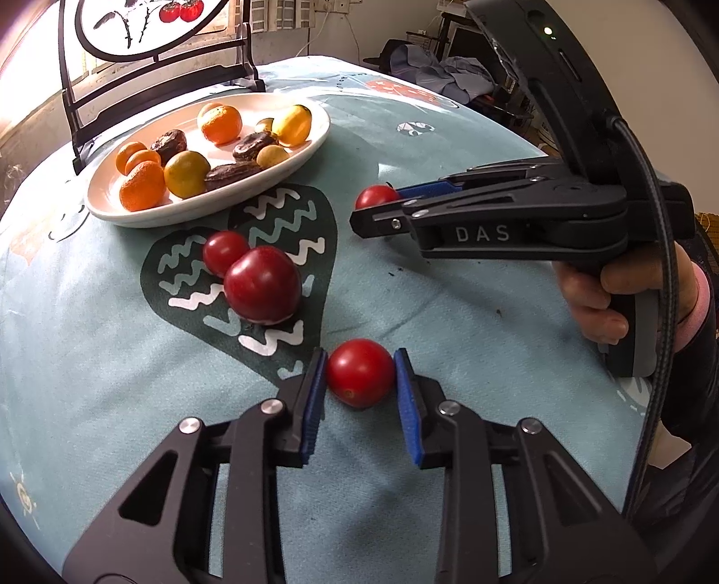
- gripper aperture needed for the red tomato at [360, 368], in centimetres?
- 2.9 cm
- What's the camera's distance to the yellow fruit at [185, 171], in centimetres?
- 15.9 cm
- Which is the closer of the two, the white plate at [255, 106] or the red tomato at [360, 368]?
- the red tomato
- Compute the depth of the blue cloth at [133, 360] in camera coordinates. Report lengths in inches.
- 4.5 in
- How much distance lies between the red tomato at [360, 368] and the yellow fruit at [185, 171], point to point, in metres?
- 0.179 m
